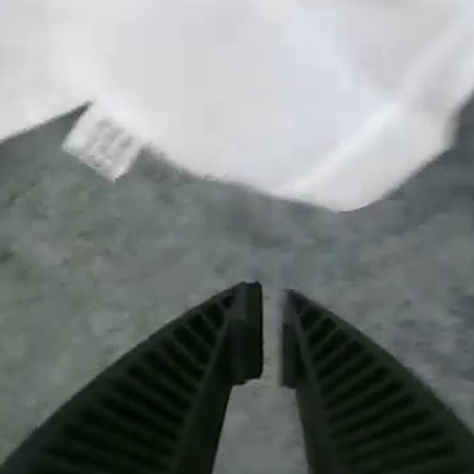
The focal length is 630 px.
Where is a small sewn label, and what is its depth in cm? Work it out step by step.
Position in the image: (103, 142)
Edges: (74, 124), (131, 164)
Size in pixels = sqrt((131 - 74)^2 + (164 - 124)^2) = 70 px
Real size ≈ 1.9 cm
Depth = focal length * real size / size in pixels = 630 * 1.9 / 70 = 17.1 cm
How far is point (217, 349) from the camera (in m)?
0.109
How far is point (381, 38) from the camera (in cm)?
16.5
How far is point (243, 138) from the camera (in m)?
0.179
